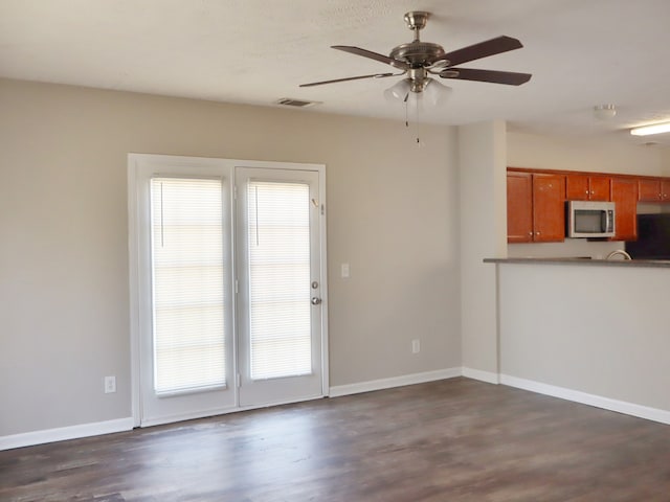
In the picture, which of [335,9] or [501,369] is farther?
[501,369]

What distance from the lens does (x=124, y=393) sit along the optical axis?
4.25m

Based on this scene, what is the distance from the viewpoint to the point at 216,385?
4562 millimetres

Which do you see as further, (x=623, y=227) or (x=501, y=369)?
(x=623, y=227)

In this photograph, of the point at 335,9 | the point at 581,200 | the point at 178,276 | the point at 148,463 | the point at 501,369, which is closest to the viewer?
the point at 335,9

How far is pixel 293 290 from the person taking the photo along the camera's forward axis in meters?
4.91

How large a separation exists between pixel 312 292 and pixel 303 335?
376 millimetres

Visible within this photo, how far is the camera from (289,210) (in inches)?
192

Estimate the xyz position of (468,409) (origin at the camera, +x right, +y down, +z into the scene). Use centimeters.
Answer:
(108, 128, 466)

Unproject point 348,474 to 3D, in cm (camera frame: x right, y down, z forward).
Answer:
(8, 131, 338)

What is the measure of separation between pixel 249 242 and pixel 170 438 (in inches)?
63.1

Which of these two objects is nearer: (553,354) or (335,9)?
(335,9)

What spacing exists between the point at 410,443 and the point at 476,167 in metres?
2.89

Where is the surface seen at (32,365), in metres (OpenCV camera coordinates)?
(-2.06, 0.78, 3.95)

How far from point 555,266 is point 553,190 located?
5.36 feet

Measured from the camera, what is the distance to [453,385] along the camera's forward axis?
5445 millimetres

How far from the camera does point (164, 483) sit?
10.8 ft

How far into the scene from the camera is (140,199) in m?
4.30

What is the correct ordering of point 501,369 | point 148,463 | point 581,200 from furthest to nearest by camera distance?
point 581,200
point 501,369
point 148,463

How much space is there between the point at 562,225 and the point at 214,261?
3939 mm

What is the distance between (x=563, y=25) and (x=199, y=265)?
2990mm

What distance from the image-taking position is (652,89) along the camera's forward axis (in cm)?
442

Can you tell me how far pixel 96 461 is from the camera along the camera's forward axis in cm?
363
